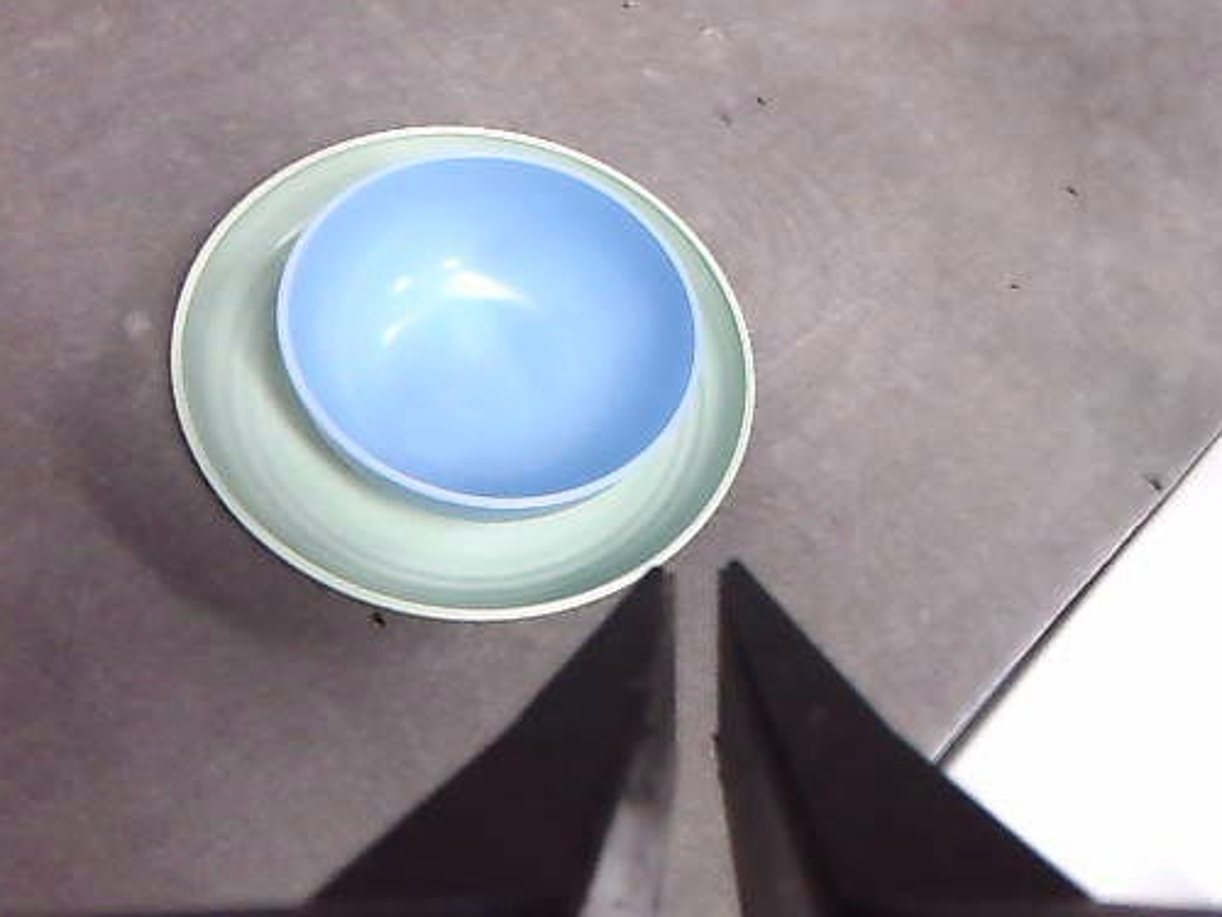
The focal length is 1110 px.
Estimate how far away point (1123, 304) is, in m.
0.53
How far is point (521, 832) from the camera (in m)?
0.07
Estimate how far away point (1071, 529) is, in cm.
45.3
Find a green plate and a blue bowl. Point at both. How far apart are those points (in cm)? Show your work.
Green plate: at (399, 551), depth ≈ 35.8 cm
Blue bowl: at (487, 324), depth ≈ 41.8 cm
Gap across the image ≈ 7.6 cm
Depth gap = 41.8 - 35.8 = 6.0 cm
Straight-line distance = √(gap across the image² + depth gap²) = √(7.6² + 6.0²) = 9.7 cm
